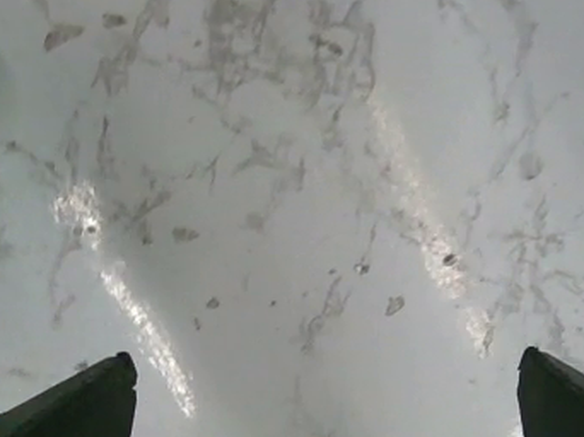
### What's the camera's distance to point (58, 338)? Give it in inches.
11.6 in

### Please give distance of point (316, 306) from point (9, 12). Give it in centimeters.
17.5 cm

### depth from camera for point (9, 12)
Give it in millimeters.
272 mm

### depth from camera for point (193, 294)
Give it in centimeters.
30.2 cm

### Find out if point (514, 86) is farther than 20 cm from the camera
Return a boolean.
true

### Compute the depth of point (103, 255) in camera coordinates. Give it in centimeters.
29.2 cm

